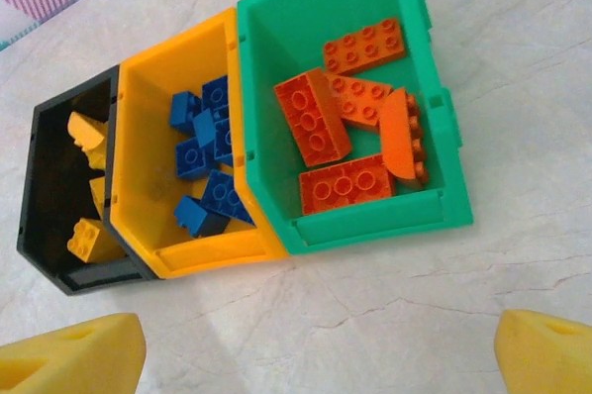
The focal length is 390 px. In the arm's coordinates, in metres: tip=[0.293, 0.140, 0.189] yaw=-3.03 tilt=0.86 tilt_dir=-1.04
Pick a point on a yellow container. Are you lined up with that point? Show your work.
Yellow container: pixel (199, 55)
Spot straight below the gripper: (438, 314)
Error right in the image ≈ -0.154 m
Error up in the image ≈ 0.199 m
Image right, in the arm's axes = (cos(yaw), sin(yaw)) = (cos(-3.03), sin(-3.03)) = (-0.994, -0.111)
Image up, in the arm's axes = (-sin(yaw), cos(yaw)) = (0.111, -0.994)
Move = error right × image right + error up × image up = -0.154 × (-0.994, -0.111) + 0.199 × (0.111, -0.994) = (0.175, -0.181) m
Target = tip + move = (0.293, 0.140) + (0.175, -0.181) = (0.468, -0.041) m
Distance to move = √(0.175² + (-0.181)²) = 0.252 m
Lined up (within 0.02 m)? 0.252 ≥ 0.02, so no
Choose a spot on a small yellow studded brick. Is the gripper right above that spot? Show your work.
Small yellow studded brick: pixel (93, 246)
Spot straight below the gripper: (438, 314)
Error right in the image ≈ -0.287 m
Error up in the image ≈ 0.060 m
Image right, in the arm's axes = (cos(yaw), sin(yaw)) = (cos(-3.03), sin(-3.03)) = (-0.994, -0.111)
Image up, in the arm's axes = (-sin(yaw), cos(yaw)) = (0.111, -0.994)
Move = error right × image right + error up × image up = -0.287 × (-0.994, -0.111) + 0.060 × (0.111, -0.994) = (0.292, -0.028) m
Target = tip + move = (0.293, 0.140) + (0.292, -0.028) = (0.585, 0.112) m
Distance to move = √(0.292² + (-0.028)²) = 0.293 m
Lined up (within 0.02 m)? 0.293 ≥ 0.02, so no
